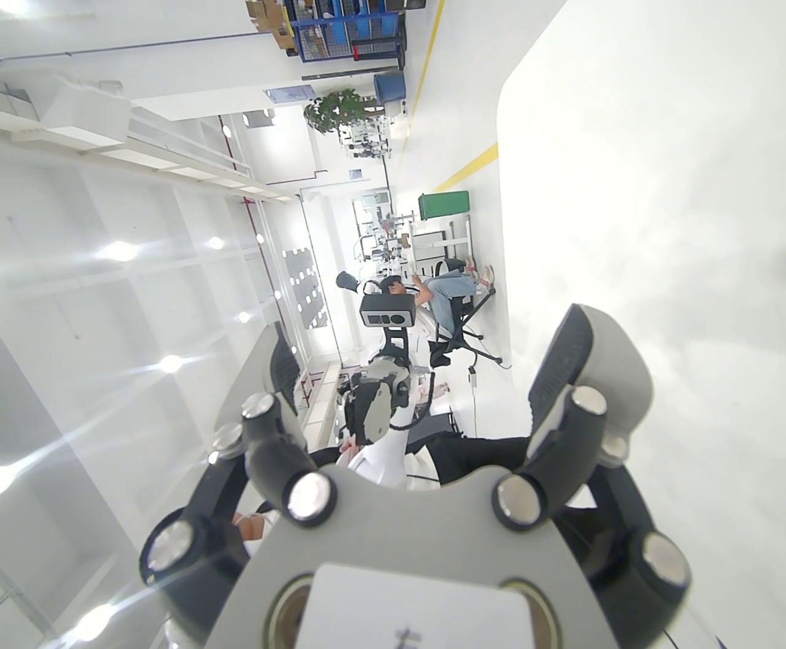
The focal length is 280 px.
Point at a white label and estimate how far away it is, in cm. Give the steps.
Pixel: (356, 607)
Opposite edges: (306, 606), (527, 606)
Size in the image = 527 - 306 = 221 px
True size ≈ 3.6 cm
Distance = focal length × true size / size in the image = 280 × 3.6 / 221 = 4.6 cm
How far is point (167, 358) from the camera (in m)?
4.062
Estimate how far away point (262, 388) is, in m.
0.088
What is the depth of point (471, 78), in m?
2.132
